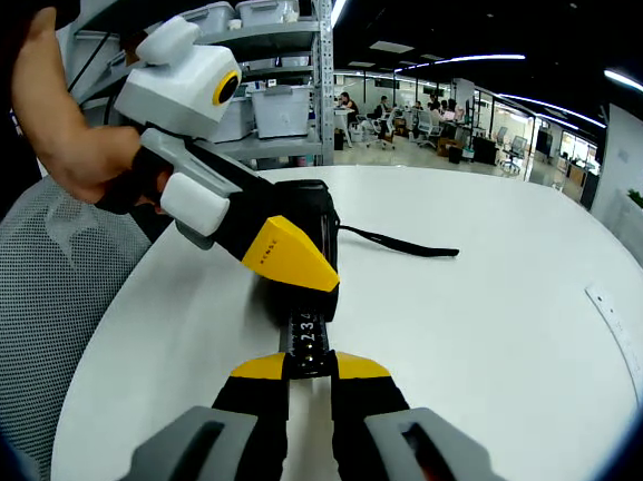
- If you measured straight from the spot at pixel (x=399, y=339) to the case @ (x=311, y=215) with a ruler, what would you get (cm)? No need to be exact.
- About 11cm.
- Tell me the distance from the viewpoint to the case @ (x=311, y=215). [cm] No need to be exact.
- Close to 14cm.
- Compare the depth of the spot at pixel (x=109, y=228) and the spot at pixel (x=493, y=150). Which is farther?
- The spot at pixel (x=493, y=150) is more distant.
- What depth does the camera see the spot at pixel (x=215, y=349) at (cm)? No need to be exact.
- 14cm.
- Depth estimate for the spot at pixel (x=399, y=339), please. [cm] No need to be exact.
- 15cm or so.
